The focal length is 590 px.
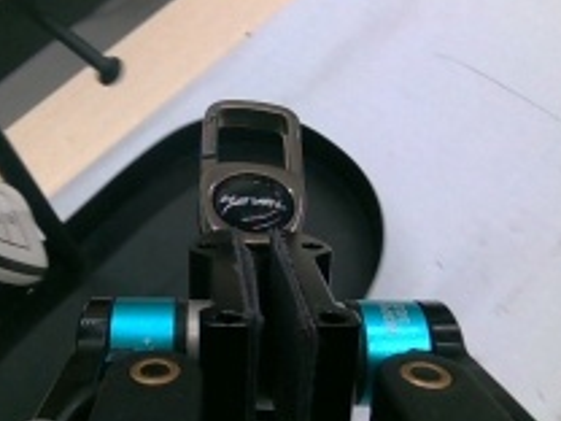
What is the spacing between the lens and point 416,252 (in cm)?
34.6

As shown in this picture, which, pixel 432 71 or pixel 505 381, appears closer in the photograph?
pixel 505 381

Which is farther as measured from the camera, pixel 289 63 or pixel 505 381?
pixel 289 63

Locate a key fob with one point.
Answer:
(246,184)

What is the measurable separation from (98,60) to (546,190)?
0.287 metres

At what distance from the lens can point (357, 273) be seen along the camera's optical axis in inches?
13.22

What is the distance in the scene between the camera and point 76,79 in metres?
0.431

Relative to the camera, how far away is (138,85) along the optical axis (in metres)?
0.422

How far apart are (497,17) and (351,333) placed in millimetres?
403

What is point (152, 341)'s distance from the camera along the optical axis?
0.082 metres

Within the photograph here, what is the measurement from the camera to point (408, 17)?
0.432 metres

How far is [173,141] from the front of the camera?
0.350 metres

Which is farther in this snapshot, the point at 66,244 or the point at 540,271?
the point at 540,271

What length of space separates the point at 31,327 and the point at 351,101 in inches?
9.68

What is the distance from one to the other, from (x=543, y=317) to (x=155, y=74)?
0.295 metres

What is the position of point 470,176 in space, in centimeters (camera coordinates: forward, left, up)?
(37.0, -11.1, 1.9)

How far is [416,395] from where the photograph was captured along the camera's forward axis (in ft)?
0.228

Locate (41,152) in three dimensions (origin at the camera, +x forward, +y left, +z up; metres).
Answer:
(0.397, 0.168, 0.041)
